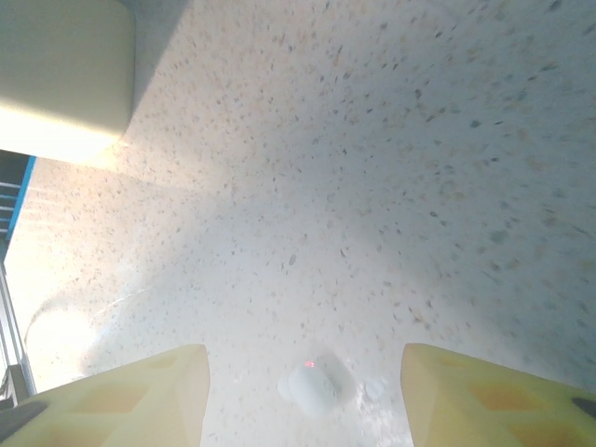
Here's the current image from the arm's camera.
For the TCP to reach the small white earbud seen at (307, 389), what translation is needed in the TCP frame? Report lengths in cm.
right: 0 centimeters, down: 5 centimeters and forward: 3 centimeters
